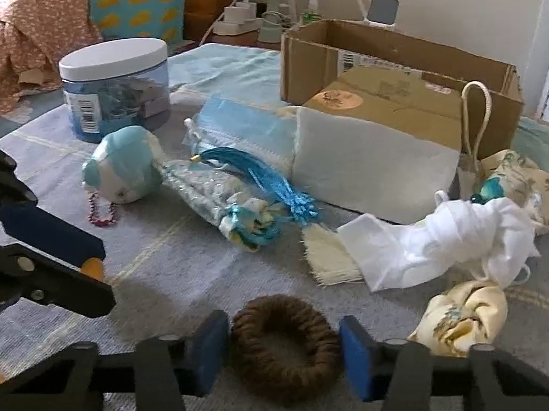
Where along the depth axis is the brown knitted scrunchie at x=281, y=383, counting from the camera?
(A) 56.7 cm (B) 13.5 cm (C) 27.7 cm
(B)
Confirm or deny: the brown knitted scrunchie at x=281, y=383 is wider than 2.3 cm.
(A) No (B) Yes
(B)
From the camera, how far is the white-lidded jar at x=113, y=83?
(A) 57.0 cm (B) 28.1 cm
(B)
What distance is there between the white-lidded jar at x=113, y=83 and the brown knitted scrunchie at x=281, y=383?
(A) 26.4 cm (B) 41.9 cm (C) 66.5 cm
(A)
